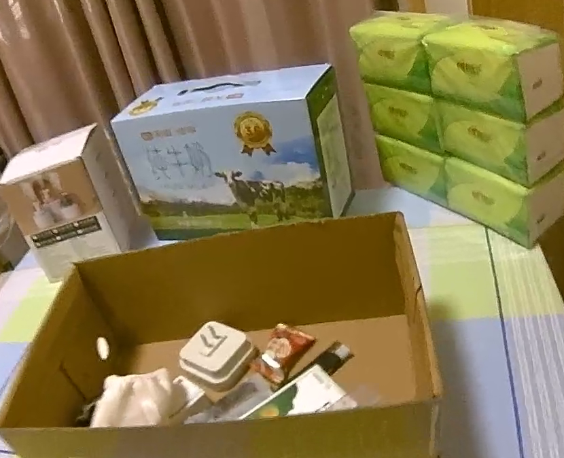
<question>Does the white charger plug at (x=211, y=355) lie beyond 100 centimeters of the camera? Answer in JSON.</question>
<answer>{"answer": false}</answer>
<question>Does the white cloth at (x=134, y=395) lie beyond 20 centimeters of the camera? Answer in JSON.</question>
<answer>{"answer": true}</answer>
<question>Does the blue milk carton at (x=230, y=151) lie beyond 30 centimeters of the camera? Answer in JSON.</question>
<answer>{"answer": true}</answer>
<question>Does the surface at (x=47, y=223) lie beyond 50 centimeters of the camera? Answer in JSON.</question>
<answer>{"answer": true}</answer>
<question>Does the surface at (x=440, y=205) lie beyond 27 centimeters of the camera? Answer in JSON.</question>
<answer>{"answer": true}</answer>
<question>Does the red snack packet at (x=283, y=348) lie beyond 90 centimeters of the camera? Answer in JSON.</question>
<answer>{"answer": false}</answer>
